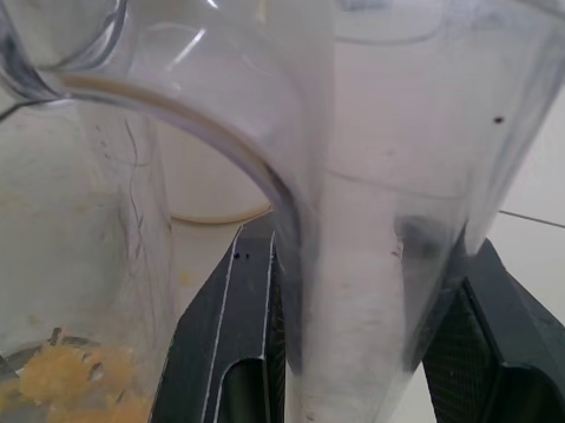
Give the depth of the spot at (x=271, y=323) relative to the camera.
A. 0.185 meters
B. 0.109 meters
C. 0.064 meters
C.
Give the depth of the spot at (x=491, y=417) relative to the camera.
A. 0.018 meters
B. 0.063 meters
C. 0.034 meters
B.
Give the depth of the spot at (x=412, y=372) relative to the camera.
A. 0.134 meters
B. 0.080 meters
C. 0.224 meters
B.
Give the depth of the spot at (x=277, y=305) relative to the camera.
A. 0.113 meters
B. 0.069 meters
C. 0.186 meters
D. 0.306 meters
B.
